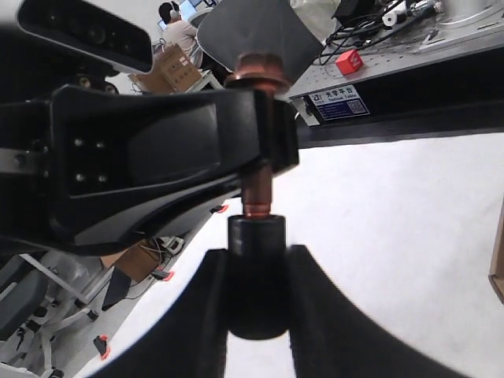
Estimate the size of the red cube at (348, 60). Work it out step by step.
Actual span ≈ 3.7 cm
Endpoints: (344, 52), (354, 71)
Apparent span = √((354 − 344)² + (71 − 52)²) = 21 px
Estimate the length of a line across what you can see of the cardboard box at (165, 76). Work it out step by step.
Actual span ≈ 29.1 cm
Endpoints: (147, 91), (188, 58)
Apparent span = √((188 − 147)² + (91 − 58)²) = 53 px
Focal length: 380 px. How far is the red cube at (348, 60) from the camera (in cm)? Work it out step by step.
Depth = focal length × actual span / apparent span = 380 × 3.7 / 21 = 67.0 cm
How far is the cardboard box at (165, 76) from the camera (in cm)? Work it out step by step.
Depth = focal length × actual span / apparent span = 380 × 29.1 / 53 = 208.6 cm
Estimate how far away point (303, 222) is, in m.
0.535
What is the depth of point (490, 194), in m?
0.391
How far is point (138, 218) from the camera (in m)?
0.137
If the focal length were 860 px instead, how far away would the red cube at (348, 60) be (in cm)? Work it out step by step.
Depth = focal length × actual span / apparent span = 860 × 3.7 / 21 = 151.5 cm
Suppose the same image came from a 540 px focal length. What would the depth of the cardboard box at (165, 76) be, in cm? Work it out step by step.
Depth = focal length × actual span / apparent span = 540 × 29.1 / 53 = 296.5 cm
